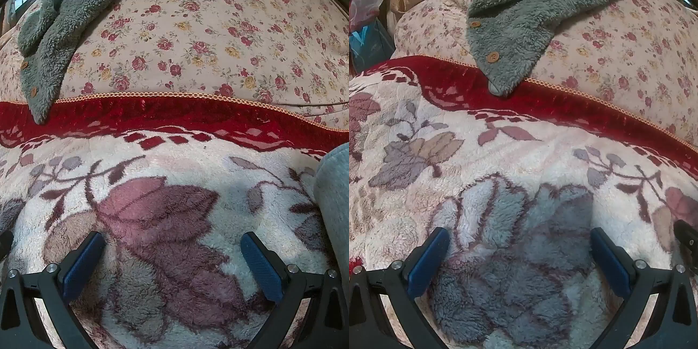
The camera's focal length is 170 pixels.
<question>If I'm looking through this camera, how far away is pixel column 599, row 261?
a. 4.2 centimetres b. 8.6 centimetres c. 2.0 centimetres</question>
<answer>b. 8.6 centimetres</answer>
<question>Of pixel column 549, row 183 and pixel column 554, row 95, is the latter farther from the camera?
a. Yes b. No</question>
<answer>a. Yes</answer>
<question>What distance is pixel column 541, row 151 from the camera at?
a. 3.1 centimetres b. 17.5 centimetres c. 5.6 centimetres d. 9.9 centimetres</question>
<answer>b. 17.5 centimetres</answer>
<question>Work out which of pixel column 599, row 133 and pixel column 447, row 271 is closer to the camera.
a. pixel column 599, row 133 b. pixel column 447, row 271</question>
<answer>b. pixel column 447, row 271</answer>
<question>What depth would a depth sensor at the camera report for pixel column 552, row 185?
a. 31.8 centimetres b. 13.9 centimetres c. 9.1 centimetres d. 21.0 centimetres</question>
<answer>b. 13.9 centimetres</answer>
